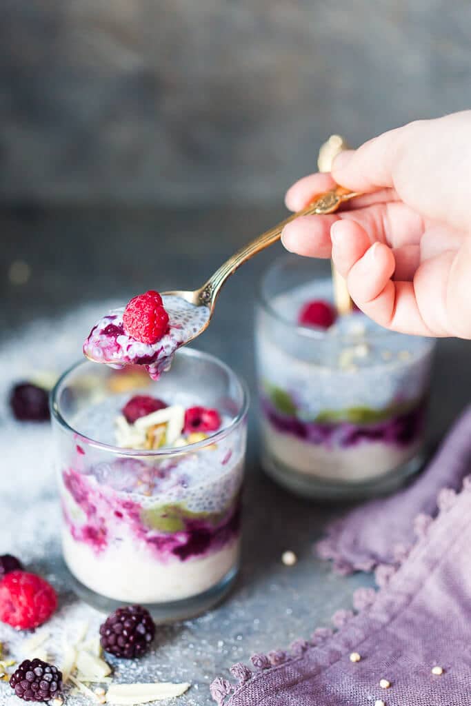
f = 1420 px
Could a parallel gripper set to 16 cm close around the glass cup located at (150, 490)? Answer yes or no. Yes.
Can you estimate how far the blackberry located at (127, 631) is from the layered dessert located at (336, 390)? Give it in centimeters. 15.3 cm.
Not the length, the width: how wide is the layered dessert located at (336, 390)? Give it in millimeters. 87 mm.
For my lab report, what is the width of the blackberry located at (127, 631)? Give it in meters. 0.020 m.
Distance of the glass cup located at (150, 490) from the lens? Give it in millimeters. 544 mm.
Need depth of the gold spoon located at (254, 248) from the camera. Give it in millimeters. 556 mm.
